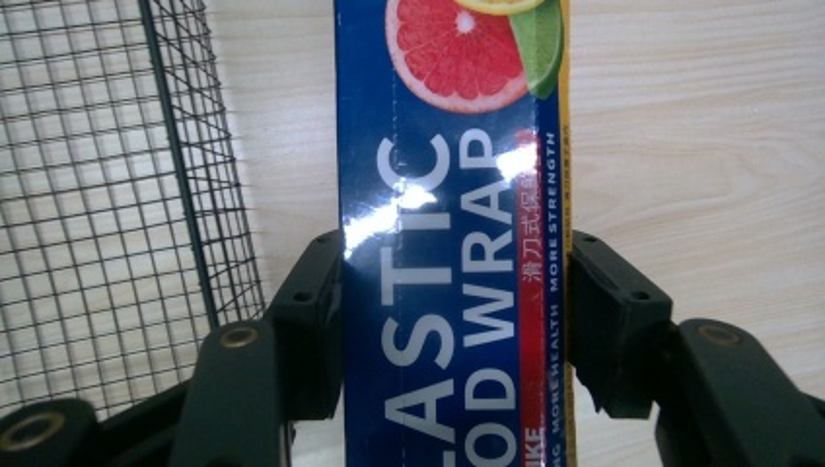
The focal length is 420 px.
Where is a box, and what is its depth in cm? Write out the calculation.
Pixel: (454, 127)
Edge pixels: (344, 234), (568, 230)
Apparent size = sqrt((568 - 344)^2 + (234 - 230)^2) = 224 px
Real size: about 3.9 cm
Depth = focal length * real size / apparent size = 420 * 3.9 / 224 = 7.3 cm
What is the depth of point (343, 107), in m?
0.07
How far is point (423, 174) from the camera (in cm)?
7.2
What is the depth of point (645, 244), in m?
0.25
